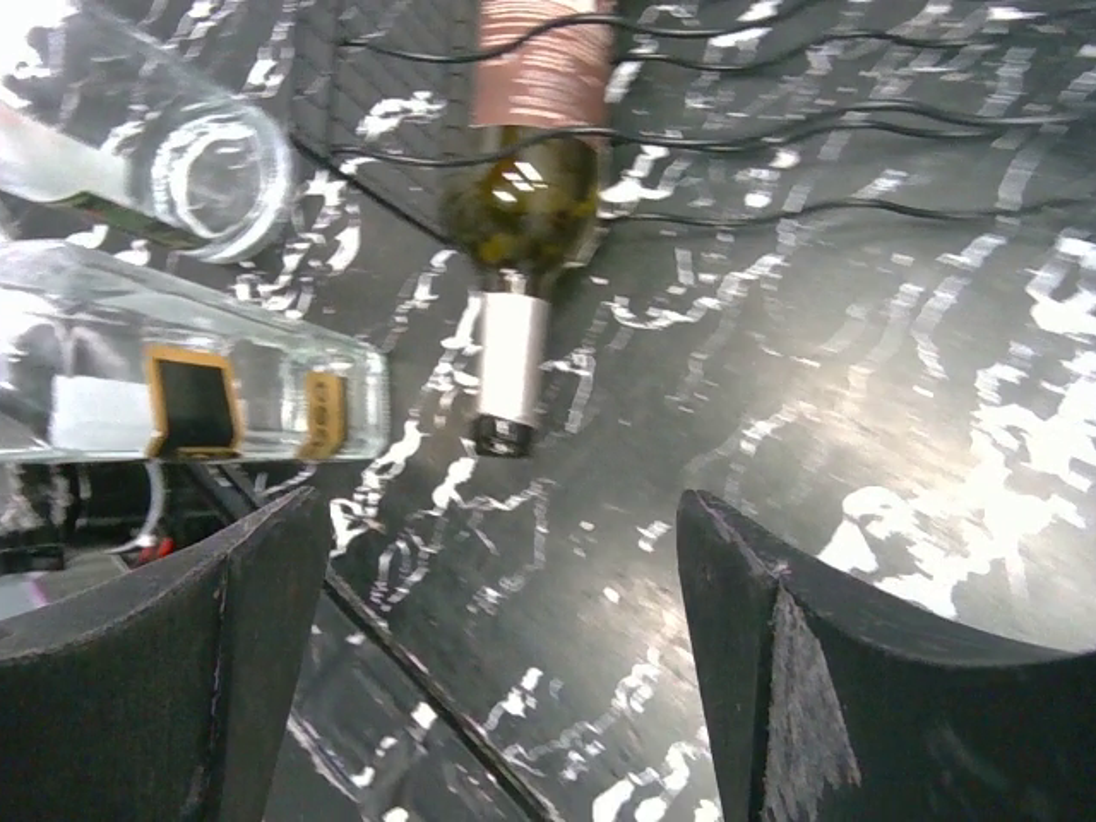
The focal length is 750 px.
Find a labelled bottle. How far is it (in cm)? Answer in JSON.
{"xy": [59, 358], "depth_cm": 21.9}
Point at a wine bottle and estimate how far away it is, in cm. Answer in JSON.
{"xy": [518, 204], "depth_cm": 30.8}
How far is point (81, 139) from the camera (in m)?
0.317
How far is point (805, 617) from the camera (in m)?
0.084
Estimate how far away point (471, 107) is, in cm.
30.7
